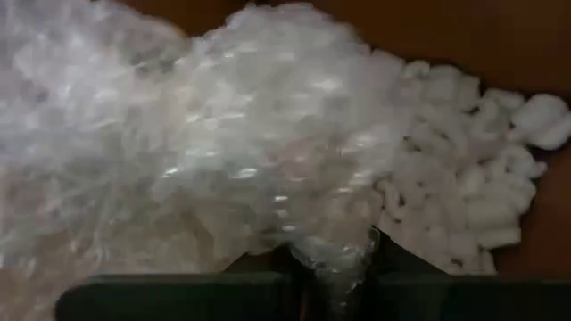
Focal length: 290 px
Report the depth value at the spot at x=429, y=288. Answer in a sentence. Answer: The depth is 0.039 m.
How far is the spot at x=226, y=296 from me, looking through this camera? Tell me briefly. Answer: Maybe 0.035 m.
So is the spot at x=220, y=308 further from the camera than 0.02 m, would you say? Answer: Yep
How far off is the spot at x=212, y=300 from whoever took this picture? Answer in a sentence. Answer: The camera is 0.035 m from the spot at x=212, y=300.
